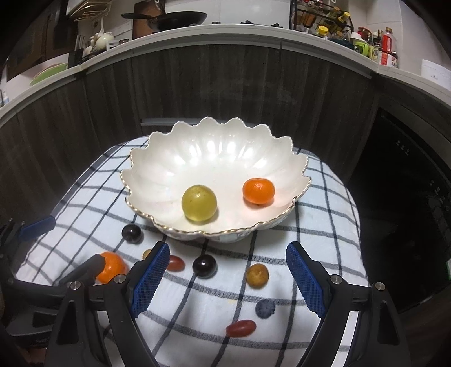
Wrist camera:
Q1. farther from camera: the white scalloped bowl or the blueberry?
A1. The white scalloped bowl.

Q2. For a 0.072 m opening, is the small mandarin @ (258, 190) narrow enough?
A2. Yep.

Q3. Between the red grape @ (241, 328) and the bigger mandarin @ (112, 267), which is at greater depth?
A3. The bigger mandarin.

Q4. What is the distance between the white scalloped bowl @ (175, 169) and the blueberry @ (265, 308), measured point to point? Round it.
A4. ~0.27 m.

Q5. Distance of the large green grape @ (199, 208) from the lens? Round it.
A5. ~0.21 m.

